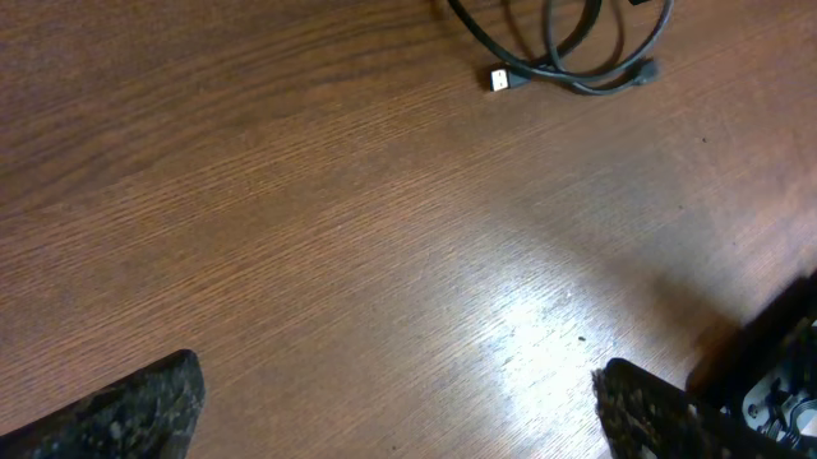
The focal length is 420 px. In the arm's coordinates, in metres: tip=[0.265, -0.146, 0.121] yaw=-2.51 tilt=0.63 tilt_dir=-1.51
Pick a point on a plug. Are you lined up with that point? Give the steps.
Plug: pixel (502, 78)
Spot straight below the gripper: (314, 307)
Offset right in the picture ≈ 0.114 m
Offset up in the picture ≈ 0.140 m
Picture right, in the arm's axes = (cos(yaw), sin(yaw)) = (cos(-2.51), sin(-2.51)) = (-0.807, -0.590)
Picture up, in the arm's axes = (-sin(yaw), cos(yaw)) = (0.590, -0.807)
Move = offset right × picture right + offset up × picture up = 0.114 × (-0.807, -0.590) + 0.140 × (0.590, -0.807) = (-0.009, -0.180) m
Target = tip + move = (0.265, -0.146) + (-0.009, -0.180) = (0.256, -0.326) m
Distance to move = √((-0.009)² + (-0.180)²) = 0.180 m
Lined up (within 0.02 m)? 0.180 ≥ 0.02, so no
